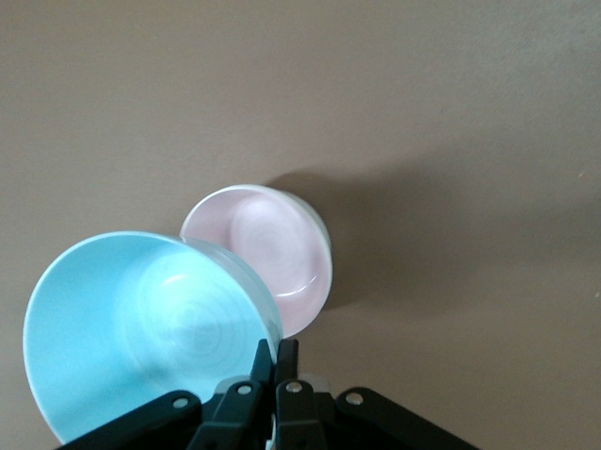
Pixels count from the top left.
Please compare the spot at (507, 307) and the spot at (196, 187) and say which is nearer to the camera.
spot at (507, 307)
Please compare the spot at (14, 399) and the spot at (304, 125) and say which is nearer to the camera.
spot at (304, 125)
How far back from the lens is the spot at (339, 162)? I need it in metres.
0.278
